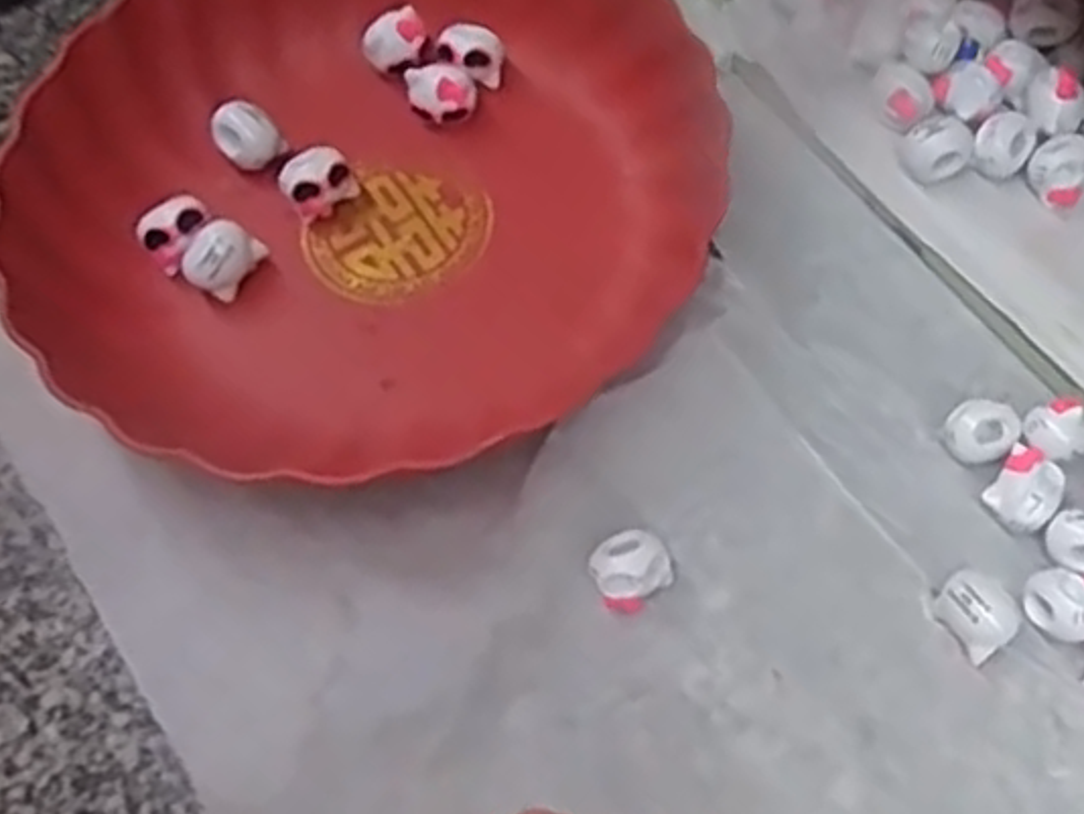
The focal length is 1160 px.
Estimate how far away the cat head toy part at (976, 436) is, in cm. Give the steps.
Opposite edges: (941, 431), (1021, 431)
Real size: about 2.7 cm
Size in pixels = 1021 - 941 = 80 px
Distance = focal length * real size / size in pixels = 1160 * 2.7 / 80 = 39.1 cm
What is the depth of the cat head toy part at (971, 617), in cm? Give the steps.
Opposite edges: (949, 576), (1006, 646)
Real size: about 2.8 cm
Size in pixels = sqrt((1006 - 949)^2 + (646 - 576)^2) = 90 px
Distance = focal length * real size / size in pixels = 1160 * 2.8 / 90 = 36.1 cm
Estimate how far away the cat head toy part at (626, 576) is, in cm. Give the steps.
Opposite edges: (597, 589), (667, 548)
Real size: about 2.6 cm
Size in pixels = sqrt((667 - 597)^2 + (589 - 548)^2) = 81 px
Distance = focal length * real size / size in pixels = 1160 * 2.6 / 81 = 37.2 cm
